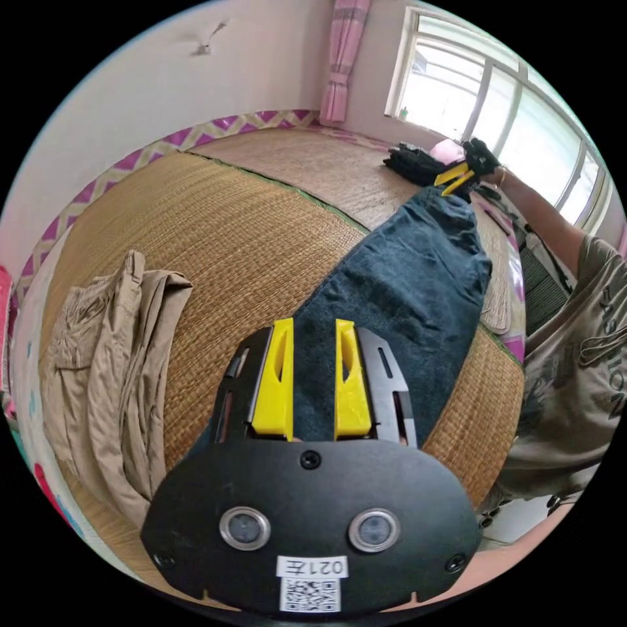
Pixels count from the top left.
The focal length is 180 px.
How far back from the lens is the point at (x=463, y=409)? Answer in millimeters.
258
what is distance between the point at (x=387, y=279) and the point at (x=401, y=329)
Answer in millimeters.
110
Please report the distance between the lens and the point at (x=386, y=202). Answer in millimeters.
570
